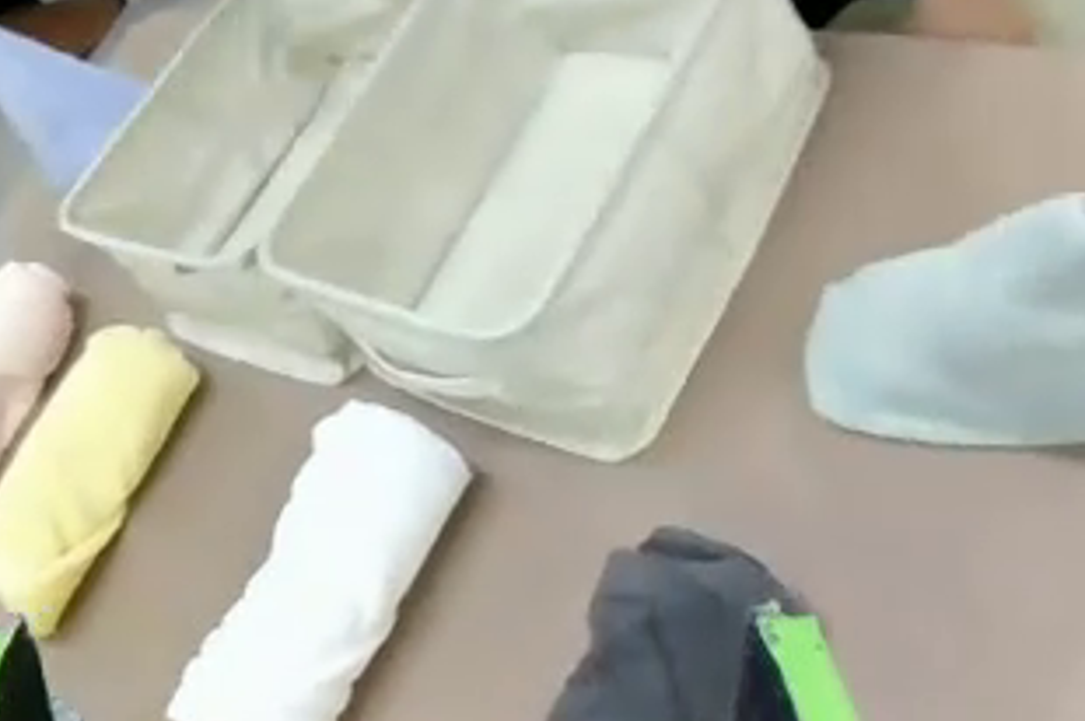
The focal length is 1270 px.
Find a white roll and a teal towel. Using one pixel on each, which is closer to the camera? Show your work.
White roll: pixel (271, 684), depth ≈ 63.7 cm
Teal towel: pixel (1023, 334), depth ≈ 45.1 cm
Compare the depths: 45.1 < 63.7
Closer: teal towel
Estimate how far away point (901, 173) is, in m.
0.67
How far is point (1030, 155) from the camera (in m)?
0.63
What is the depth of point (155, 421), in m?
0.87
